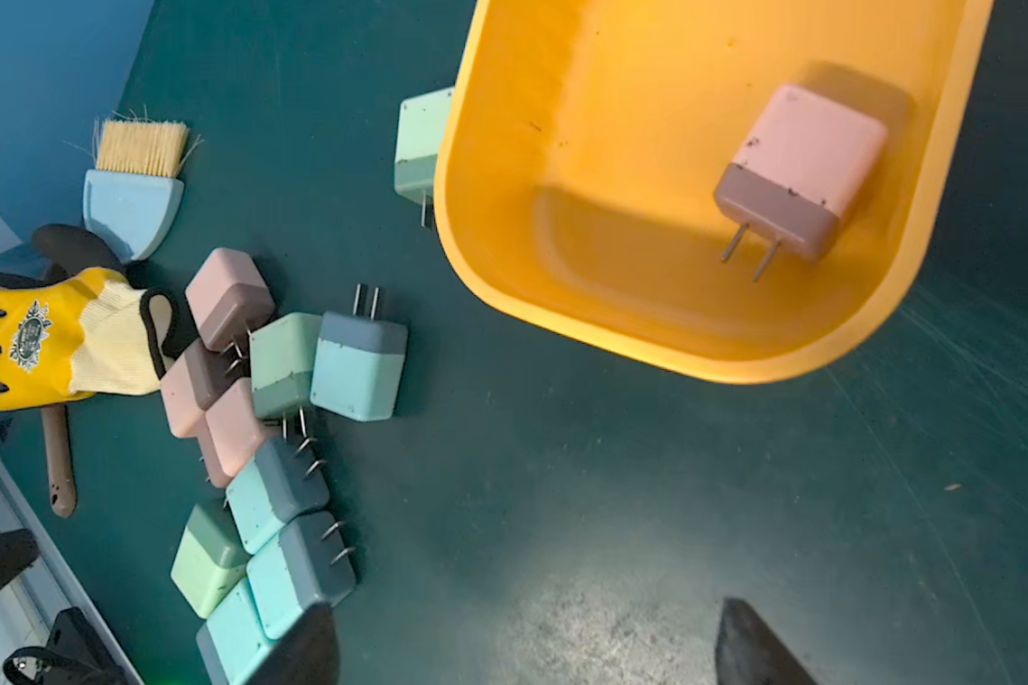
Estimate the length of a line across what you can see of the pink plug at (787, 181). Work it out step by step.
Actual size ≈ 4.1 cm
Edges: (737, 152), (845, 215)
Size in the image = √((845 − 737)² + (215 − 152)²) = 125 px
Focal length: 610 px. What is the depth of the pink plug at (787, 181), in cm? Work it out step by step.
Depth = focal length × actual size ÷ size in the image = 610 × 4.1 ÷ 125 = 20.0 cm
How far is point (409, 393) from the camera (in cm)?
31.3
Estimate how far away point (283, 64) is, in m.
0.40
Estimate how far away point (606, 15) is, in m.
0.28
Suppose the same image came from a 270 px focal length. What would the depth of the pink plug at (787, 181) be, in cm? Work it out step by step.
Depth = focal length × actual size ÷ size in the image = 270 × 4.1 ÷ 125 = 8.9 cm
